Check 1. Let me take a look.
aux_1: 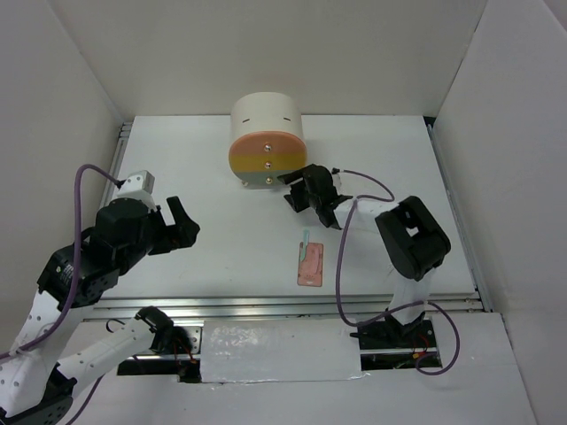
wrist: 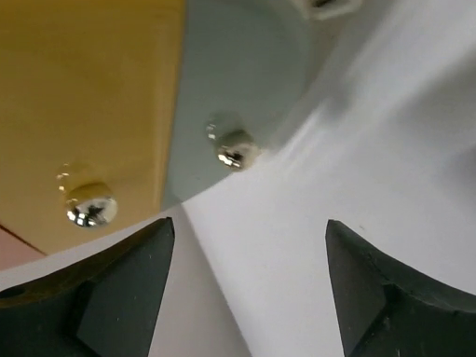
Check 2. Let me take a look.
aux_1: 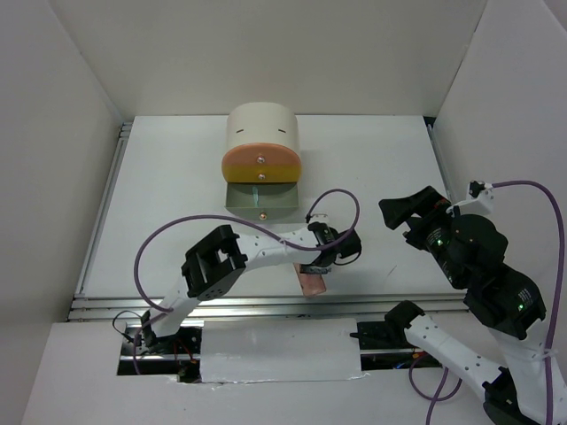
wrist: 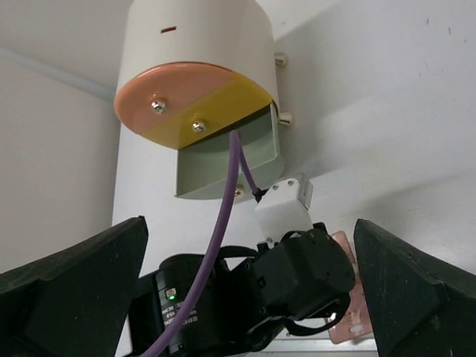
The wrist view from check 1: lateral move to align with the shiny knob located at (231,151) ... 11 millimeters to the left.
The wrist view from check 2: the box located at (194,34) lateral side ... Left.
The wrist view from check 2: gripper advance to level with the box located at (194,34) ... 356 millimeters.
